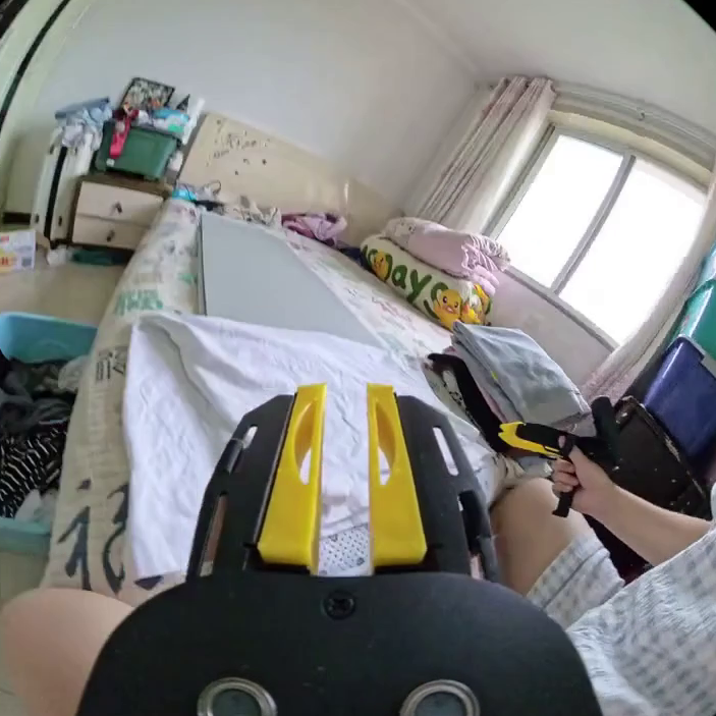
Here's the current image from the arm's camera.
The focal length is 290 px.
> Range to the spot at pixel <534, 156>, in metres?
2.27 m.
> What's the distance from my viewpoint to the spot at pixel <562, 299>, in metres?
2.01 m.
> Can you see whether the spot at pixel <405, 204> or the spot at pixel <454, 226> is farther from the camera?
The spot at pixel <405, 204>.
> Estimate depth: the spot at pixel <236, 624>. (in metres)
0.04 m.
